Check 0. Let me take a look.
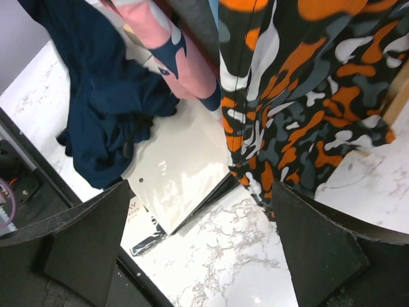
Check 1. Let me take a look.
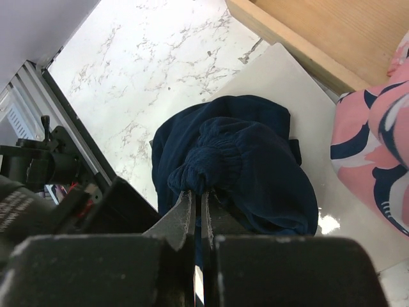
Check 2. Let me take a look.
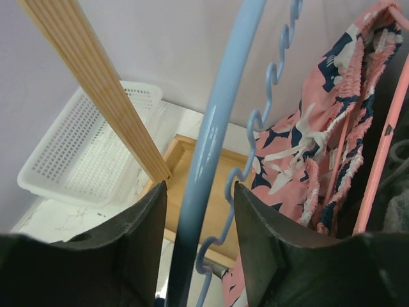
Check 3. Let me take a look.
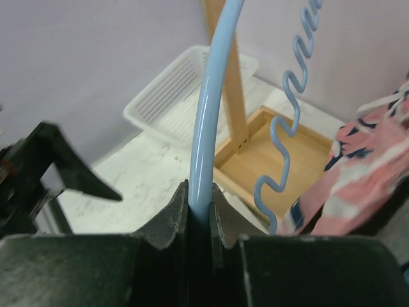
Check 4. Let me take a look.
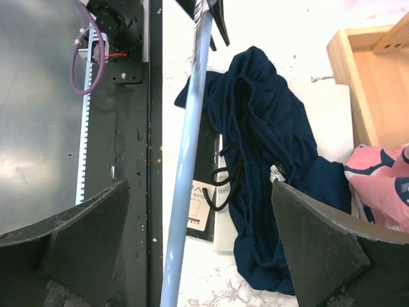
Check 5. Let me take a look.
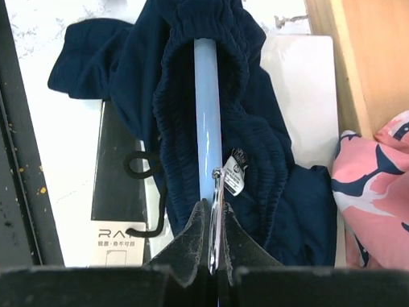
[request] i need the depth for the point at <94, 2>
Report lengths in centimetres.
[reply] 36.4 centimeters.
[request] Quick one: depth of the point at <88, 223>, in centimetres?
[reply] 35.2 centimeters.
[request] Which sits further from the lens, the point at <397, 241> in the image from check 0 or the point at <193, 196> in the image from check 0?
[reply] The point at <193, 196> in the image from check 0.
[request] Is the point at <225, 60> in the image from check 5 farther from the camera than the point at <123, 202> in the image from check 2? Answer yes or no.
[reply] No.
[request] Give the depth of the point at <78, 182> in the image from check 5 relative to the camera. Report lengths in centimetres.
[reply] 35.3 centimeters.
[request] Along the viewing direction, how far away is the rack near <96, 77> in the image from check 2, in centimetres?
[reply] 31.4 centimeters.
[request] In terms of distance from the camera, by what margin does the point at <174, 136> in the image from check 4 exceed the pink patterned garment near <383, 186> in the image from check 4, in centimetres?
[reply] 21.6 centimeters.
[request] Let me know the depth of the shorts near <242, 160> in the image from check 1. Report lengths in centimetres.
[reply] 14.3 centimeters.
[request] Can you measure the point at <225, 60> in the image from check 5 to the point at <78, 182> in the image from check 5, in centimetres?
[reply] 25.0 centimeters.
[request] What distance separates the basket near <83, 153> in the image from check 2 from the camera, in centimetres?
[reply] 71.6 centimeters.
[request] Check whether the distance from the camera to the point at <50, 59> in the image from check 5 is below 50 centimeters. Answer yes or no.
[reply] Yes.
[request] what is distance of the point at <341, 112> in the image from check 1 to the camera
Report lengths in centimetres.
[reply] 28.1 centimeters.
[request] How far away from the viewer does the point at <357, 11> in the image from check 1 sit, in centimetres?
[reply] 35.2 centimeters.
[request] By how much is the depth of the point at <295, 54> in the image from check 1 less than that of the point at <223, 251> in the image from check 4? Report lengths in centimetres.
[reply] 8.4 centimeters.
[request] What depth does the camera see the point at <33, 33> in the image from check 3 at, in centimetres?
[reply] 53.9 centimeters.
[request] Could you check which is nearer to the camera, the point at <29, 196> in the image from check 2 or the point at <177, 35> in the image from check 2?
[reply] The point at <177, 35> in the image from check 2.
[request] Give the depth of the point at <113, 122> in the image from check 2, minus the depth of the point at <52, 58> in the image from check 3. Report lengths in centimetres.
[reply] -21.4 centimeters.
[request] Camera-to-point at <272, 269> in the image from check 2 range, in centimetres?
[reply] 6.8 centimeters.
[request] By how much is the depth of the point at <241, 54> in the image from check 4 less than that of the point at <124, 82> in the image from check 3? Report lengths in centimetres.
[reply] 30.6 centimeters.
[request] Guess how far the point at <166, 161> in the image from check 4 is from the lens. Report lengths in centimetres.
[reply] 46.8 centimeters.
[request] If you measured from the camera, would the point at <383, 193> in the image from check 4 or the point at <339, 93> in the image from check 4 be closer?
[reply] The point at <383, 193> in the image from check 4.
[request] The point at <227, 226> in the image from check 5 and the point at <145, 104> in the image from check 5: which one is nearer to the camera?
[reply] The point at <227, 226> in the image from check 5.
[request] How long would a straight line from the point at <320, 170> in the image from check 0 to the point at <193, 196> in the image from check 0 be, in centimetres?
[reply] 21.5 centimeters.
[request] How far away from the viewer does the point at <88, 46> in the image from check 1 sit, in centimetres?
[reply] 53.8 centimeters.
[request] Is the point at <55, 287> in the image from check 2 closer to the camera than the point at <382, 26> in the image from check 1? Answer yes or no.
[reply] Yes.
